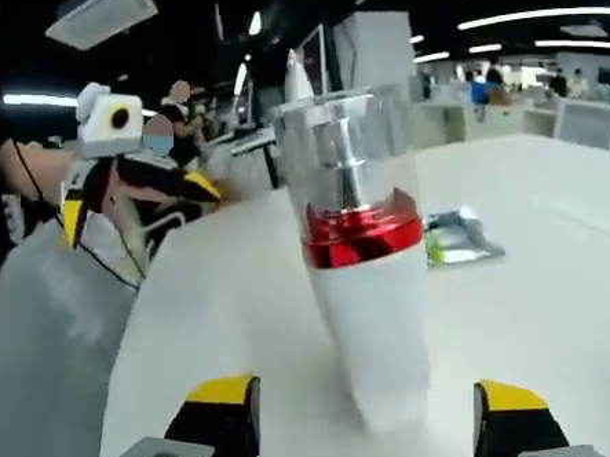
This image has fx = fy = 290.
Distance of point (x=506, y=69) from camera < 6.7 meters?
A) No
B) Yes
B
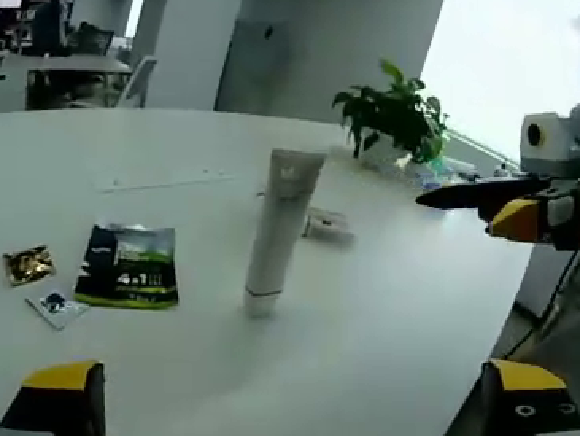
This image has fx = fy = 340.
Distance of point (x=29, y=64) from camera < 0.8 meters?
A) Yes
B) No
B
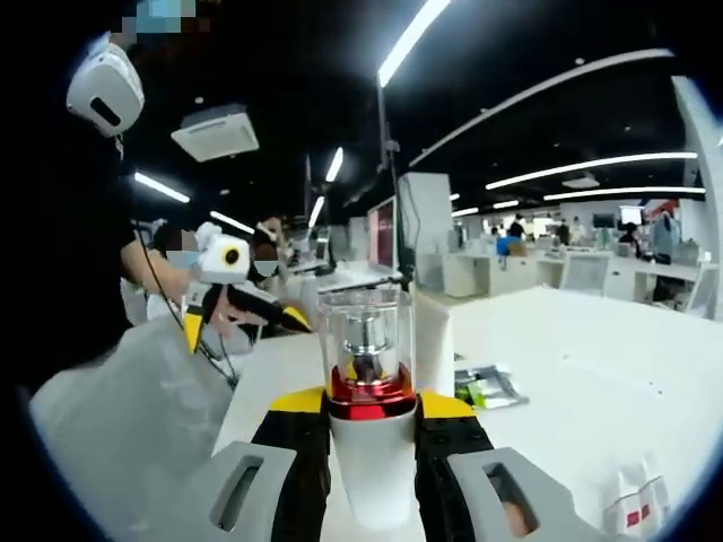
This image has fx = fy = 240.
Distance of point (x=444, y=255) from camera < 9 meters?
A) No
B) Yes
B
